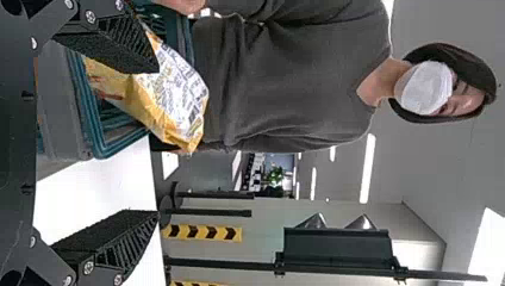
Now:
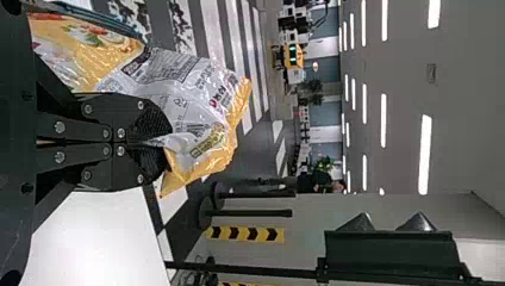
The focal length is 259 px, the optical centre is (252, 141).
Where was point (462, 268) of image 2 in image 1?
[394, 260]
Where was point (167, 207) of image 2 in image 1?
hidden
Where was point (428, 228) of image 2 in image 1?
[369, 227]
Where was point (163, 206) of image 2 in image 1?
hidden
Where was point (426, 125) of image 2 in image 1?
[371, 143]
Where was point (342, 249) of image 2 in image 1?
[299, 244]
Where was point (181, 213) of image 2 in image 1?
hidden
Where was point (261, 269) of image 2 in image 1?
[223, 263]
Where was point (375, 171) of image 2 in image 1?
[323, 182]
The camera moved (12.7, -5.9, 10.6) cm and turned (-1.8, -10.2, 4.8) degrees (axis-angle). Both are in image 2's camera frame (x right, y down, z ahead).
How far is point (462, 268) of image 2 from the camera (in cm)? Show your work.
In image 1: (394, 260)
Lens distortion: small
With the camera's turn undone = (394, 260) rotated by (1.8, 10.2, -4.8) degrees = (469, 249)
Disparity in y = 249 - 268 = -19 px
Pixels from centre = 249 - 141 = 108 px
Depth = (focal length * move down - pixels from centre * move ahead) / disparity = (259 * (-5.9) - 108 * 10.6) / (-19) = (-1528.1 - 1144.8) / (-19) = -2672.9 / (-19) = 140.7 cm
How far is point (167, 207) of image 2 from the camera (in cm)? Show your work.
In image 1: hidden, so can't triangulate
Depth by eye ≈ 200.3 cm
